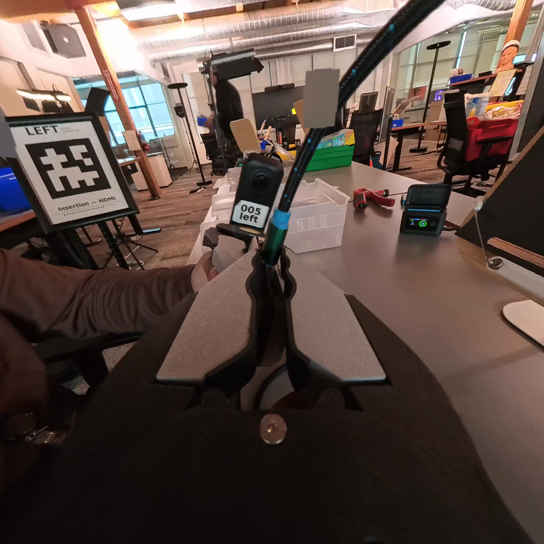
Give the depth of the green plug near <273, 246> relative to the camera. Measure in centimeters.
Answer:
The green plug near <273, 246> sits about 13.0 cm away.
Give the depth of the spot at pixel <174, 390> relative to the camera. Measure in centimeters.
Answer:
The spot at pixel <174, 390> sits about 6.1 cm away.
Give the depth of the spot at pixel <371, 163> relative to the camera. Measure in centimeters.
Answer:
The spot at pixel <371, 163> sits about 320.9 cm away.
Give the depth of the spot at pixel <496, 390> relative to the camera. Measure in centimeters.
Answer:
The spot at pixel <496, 390> sits about 21.2 cm away.
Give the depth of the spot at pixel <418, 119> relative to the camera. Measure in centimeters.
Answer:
The spot at pixel <418, 119> sits about 491.5 cm away.
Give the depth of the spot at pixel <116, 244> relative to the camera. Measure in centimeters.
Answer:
The spot at pixel <116, 244> sits about 82.2 cm away.
